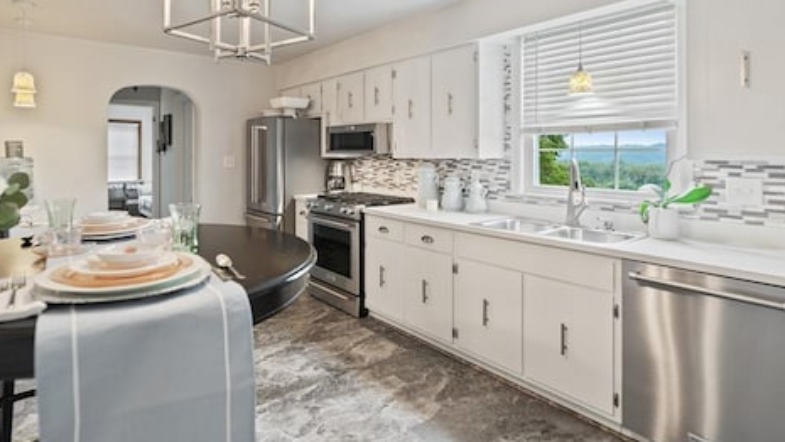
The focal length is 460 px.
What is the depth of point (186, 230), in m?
1.542
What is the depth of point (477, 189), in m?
3.500
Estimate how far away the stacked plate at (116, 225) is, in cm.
184.6
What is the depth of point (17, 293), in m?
1.068
